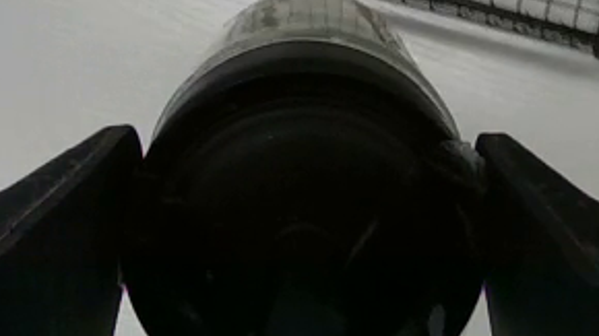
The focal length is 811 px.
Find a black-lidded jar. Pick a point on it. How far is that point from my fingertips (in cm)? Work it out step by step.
Where the fingertips would meet: pixel (308, 145), depth ≈ 14.9 cm
Black-lidded jar: pixel (302, 238), depth ≈ 11.6 cm
Ahead = object depth - fingertip depth = 11.6 - 14.9 = -3.3 cm
Right of the fingertips ≈ 0.0 cm
Down from the fingertips ≈ 1.0 cm
Distance = sqrt(ahead^2 + right^2 + down^2) = sqrt((-3.3)^2 + 0.0^2 + 1.0^2) = 3.4 cm
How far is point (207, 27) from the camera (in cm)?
40.1
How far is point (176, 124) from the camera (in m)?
0.13
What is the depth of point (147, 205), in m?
0.12
